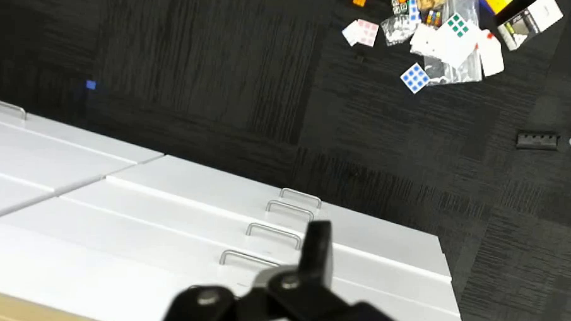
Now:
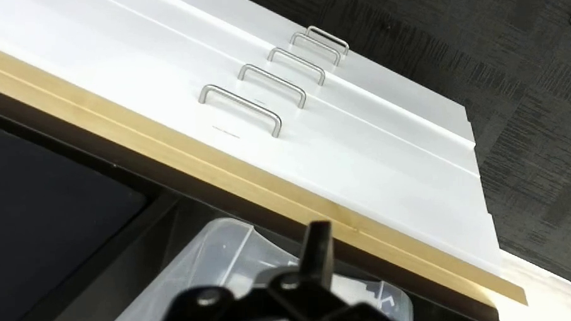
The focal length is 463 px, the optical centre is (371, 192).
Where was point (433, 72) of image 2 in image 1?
[403, 206]
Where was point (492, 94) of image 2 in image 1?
[461, 218]
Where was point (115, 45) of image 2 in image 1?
[103, 257]
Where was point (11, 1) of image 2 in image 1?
[8, 235]
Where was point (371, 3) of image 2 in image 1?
[337, 156]
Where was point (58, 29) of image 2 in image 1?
[52, 254]
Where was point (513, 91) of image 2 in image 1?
[480, 213]
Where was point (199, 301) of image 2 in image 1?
on the gripper
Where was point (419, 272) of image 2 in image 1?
out of view
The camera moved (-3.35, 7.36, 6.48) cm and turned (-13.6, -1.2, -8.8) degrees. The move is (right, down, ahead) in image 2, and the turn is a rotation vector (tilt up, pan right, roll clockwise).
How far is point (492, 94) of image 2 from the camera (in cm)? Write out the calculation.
Match in image 1: (461, 218)
Lens distortion: small
Without the rotation = (461, 218) rotated by (13.6, 1.2, 8.8) degrees = (476, 122)
Parallax in y = 122 - 94 = 28 px
Pixels from centre = 122 - 192 = -70 px
Depth = (focal length * move down - pixels from centre * move ahead) / parallax = (463 * 7.36 - (-70) * 6.48) / 28 = (3407.68 - (-453.6)) / 28 = 3861.28 / 28 = 137.9 cm
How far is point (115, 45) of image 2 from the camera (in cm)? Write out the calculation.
Match in image 1: (103, 257)
Lens distortion: small
Without the rotation = (103, 257) rotated by (13.6, 1.2, 8.8) degrees = (116, 106)
Parallax in y = 106 - 45 = 61 px
Pixels from centre = 106 - 192 = -86 px
Depth = (focal length * move down - pixels from centre * move ahead) / parallax = (463 * 7.36 - (-86) * 6.48) / 61 = (3407.68 - (-557.28)) / 61 = 3964.96 / 61 = 65.0 cm
